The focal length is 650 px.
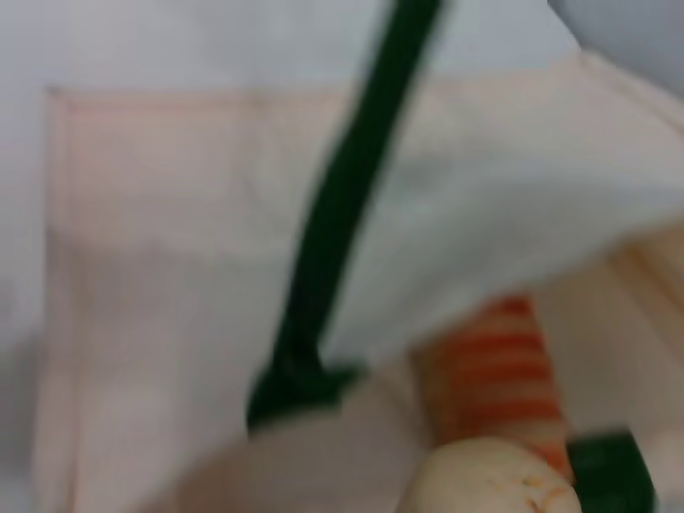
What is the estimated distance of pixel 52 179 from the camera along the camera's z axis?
0.338 m

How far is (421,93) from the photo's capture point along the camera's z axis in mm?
432

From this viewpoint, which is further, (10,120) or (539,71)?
(539,71)

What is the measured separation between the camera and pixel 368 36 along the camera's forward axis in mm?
459

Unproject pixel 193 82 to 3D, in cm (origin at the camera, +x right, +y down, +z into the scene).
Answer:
(-9.6, -10.9, 40.4)

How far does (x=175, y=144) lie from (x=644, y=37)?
1.114ft

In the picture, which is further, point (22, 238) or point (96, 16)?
point (96, 16)

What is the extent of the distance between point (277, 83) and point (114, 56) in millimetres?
101

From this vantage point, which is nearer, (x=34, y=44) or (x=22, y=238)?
(x=22, y=238)

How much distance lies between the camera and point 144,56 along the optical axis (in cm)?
40.9

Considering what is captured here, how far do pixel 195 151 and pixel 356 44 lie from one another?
15.5 centimetres

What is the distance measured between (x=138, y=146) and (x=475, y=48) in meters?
0.256

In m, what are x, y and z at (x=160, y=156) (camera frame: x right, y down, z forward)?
(-0.104, -0.056, 0.360)

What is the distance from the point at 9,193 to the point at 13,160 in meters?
0.023

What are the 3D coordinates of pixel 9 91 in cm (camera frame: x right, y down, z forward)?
(-19.4, -9.5, 37.2)

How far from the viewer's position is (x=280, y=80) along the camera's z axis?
0.417 m

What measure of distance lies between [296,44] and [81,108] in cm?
14.9

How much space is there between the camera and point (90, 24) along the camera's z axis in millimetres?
416

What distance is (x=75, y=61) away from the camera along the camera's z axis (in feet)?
1.296

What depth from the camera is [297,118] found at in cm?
40.1

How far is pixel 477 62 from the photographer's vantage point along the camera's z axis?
470 millimetres
